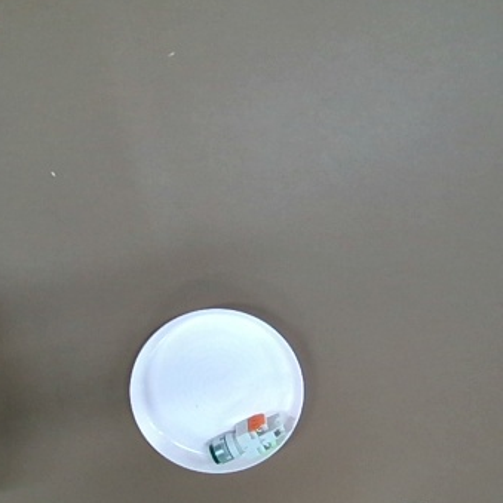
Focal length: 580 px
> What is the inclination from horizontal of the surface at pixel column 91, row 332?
about 0 deg
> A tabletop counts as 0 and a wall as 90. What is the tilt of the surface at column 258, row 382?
about 2 deg
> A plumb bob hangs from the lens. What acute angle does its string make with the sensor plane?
about 84 deg
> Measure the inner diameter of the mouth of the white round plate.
about 17 cm
